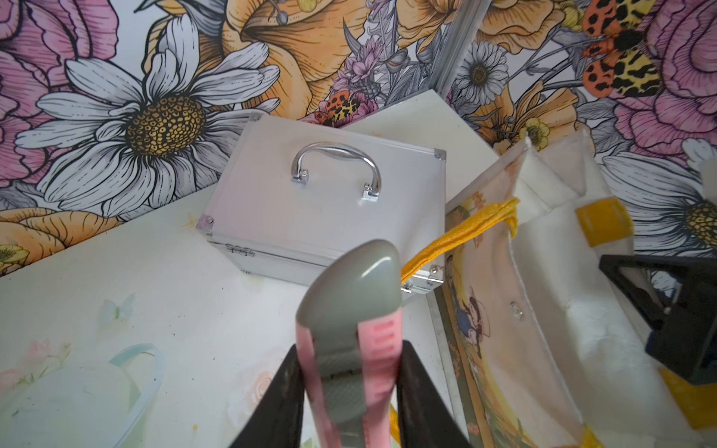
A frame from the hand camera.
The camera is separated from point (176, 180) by 0.414 m.
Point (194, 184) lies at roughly 0.441 m from the camera.
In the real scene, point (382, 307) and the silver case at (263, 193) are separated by 0.229 m, point to point.
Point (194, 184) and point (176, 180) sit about 0.030 m from each other.
